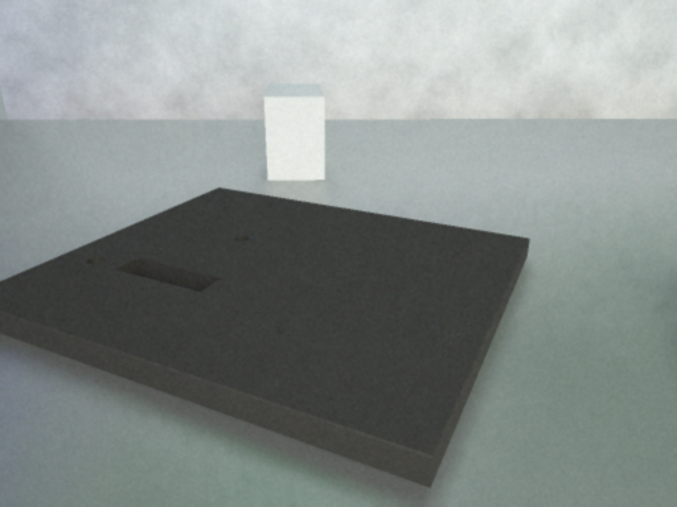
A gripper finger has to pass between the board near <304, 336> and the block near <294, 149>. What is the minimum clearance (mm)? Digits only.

57

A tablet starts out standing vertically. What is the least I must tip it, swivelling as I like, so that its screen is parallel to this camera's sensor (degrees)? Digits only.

24

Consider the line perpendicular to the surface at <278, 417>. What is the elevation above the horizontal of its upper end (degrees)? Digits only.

0

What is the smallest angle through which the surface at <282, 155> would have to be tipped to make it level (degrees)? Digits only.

90

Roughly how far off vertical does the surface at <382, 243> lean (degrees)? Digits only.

90

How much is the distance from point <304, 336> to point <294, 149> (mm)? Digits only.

230

